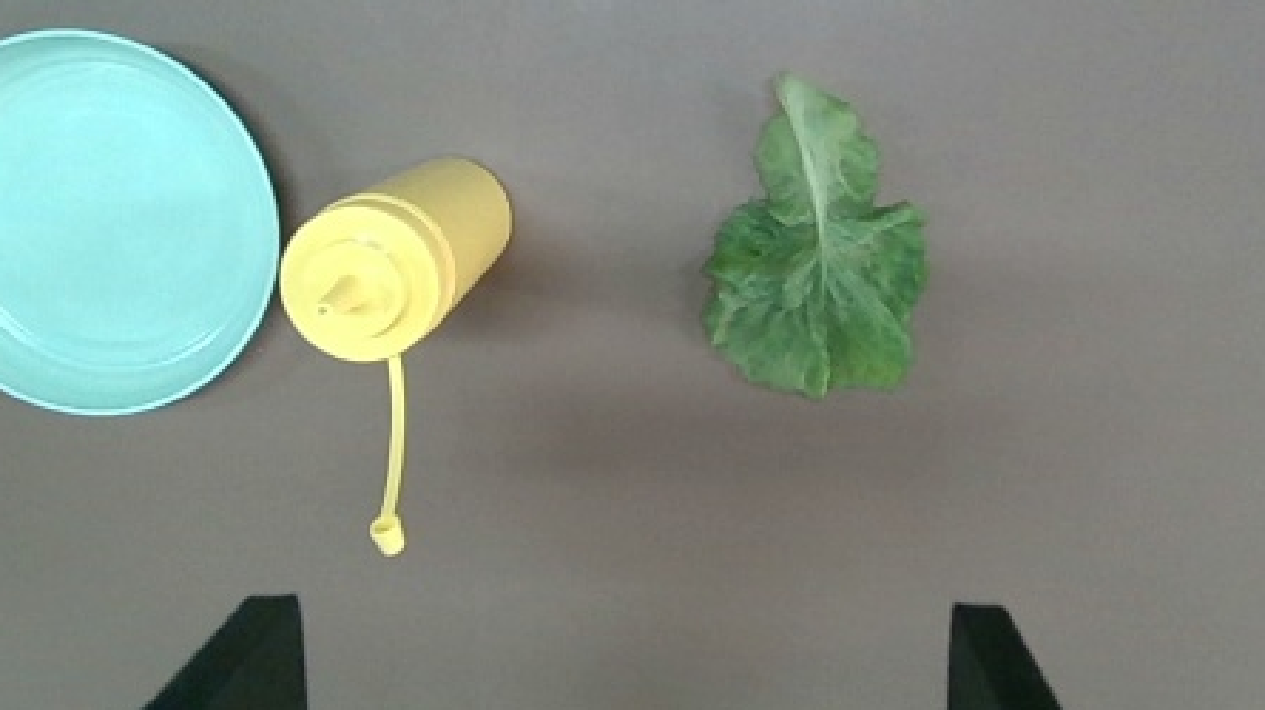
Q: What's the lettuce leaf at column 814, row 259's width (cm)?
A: 10.7 cm
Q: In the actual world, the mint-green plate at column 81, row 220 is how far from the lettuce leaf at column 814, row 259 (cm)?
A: 38.2 cm
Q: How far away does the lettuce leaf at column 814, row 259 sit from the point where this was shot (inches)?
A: 22.3 in
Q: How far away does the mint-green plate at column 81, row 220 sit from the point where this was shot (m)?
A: 0.570 m
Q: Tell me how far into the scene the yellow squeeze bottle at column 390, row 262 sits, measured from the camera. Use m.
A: 0.412 m
